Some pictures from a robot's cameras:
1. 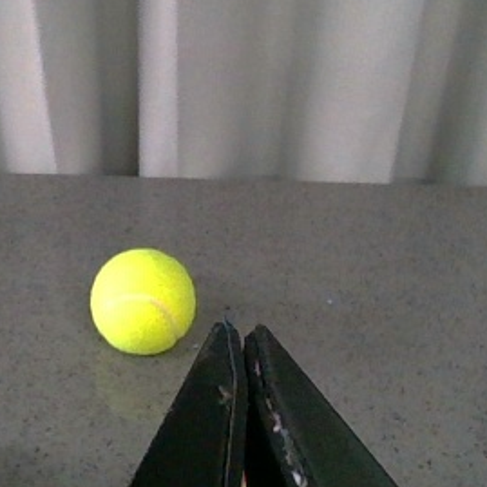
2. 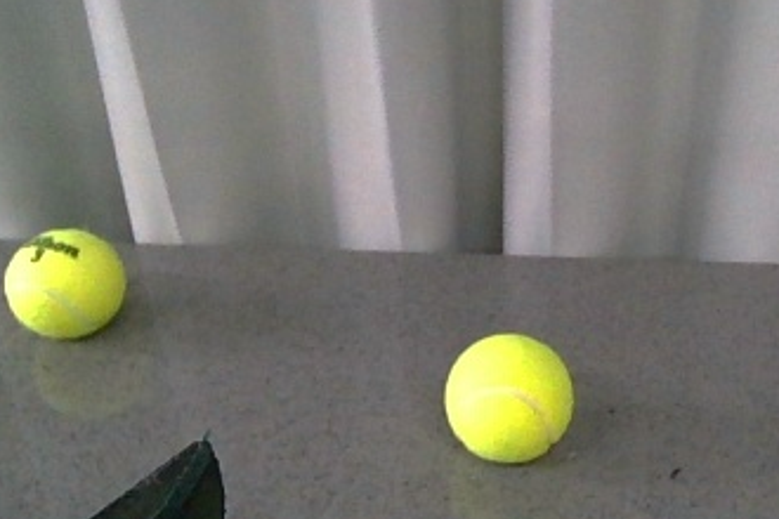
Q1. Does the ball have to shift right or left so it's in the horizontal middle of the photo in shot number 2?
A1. Left

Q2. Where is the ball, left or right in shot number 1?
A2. Left

